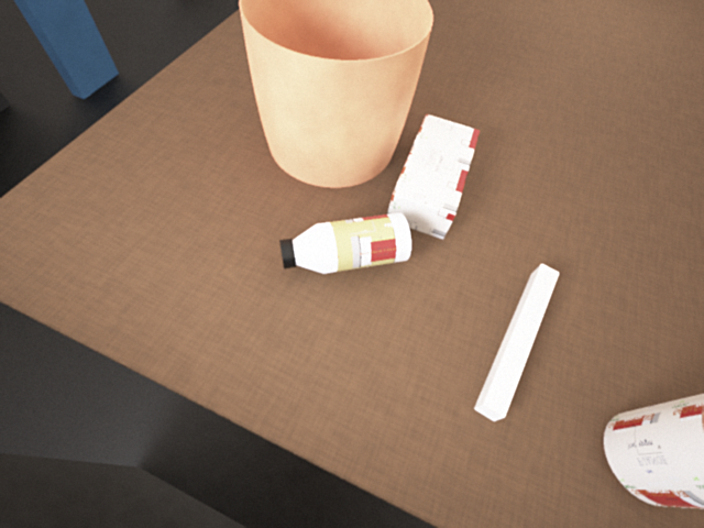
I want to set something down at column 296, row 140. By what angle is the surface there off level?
around 86 deg
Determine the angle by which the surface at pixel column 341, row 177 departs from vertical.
around 7 deg
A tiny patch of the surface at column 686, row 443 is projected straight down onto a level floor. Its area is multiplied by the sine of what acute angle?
around 0 deg
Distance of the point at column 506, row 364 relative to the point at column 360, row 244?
around 17.6 centimetres
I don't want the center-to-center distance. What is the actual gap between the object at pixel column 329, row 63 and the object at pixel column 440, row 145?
around 2.0 centimetres
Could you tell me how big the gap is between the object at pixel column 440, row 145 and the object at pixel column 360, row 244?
around 1.3 centimetres
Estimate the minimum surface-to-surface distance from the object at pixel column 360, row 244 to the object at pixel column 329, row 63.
around 7.2 centimetres
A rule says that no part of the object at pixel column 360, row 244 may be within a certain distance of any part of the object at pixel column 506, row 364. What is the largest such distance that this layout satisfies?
around 12.4 centimetres
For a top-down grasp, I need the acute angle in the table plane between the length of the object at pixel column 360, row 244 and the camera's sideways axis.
around 13 deg
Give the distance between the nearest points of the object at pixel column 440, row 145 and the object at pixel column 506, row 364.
around 10.5 centimetres
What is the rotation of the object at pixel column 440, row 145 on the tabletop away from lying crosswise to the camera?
around 70 deg
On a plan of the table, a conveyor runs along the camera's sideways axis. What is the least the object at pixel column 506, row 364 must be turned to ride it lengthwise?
around 58 deg
